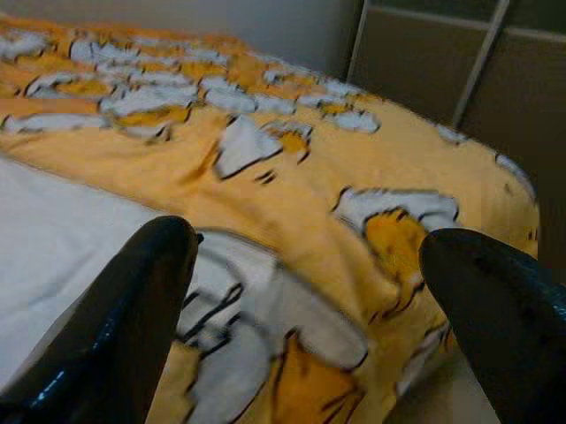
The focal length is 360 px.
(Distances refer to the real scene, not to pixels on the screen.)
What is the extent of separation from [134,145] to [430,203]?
432mm

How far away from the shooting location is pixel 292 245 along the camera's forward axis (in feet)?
1.193

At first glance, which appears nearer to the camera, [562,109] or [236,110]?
[236,110]

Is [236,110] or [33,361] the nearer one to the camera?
[33,361]

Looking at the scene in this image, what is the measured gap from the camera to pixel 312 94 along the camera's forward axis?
2.835 feet

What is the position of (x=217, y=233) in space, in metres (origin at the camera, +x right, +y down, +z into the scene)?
(-0.067, 0.027, 0.373)

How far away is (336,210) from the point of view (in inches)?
17.99

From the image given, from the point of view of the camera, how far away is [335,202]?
0.469 meters

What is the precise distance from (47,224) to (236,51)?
0.995 m

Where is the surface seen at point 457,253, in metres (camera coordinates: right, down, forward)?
(0.042, 0.011, 0.085)

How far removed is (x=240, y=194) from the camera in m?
0.398

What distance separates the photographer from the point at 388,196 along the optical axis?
51.4cm

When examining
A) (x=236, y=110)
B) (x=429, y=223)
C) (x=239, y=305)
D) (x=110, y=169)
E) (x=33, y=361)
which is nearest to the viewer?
(x=33, y=361)

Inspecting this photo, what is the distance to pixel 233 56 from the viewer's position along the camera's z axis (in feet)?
3.718

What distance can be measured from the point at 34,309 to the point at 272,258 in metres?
0.210

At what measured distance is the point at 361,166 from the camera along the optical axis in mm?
568

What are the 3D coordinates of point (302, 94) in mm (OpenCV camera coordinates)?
(50, -275, 863)

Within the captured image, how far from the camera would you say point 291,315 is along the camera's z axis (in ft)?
1.205

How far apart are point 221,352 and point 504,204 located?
55.3 centimetres

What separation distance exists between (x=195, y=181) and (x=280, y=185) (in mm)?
107

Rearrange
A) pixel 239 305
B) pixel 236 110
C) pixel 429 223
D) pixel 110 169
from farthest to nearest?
pixel 236 110 → pixel 429 223 → pixel 110 169 → pixel 239 305

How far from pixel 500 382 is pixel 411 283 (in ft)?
1.294

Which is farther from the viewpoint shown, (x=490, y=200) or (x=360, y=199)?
(x=490, y=200)
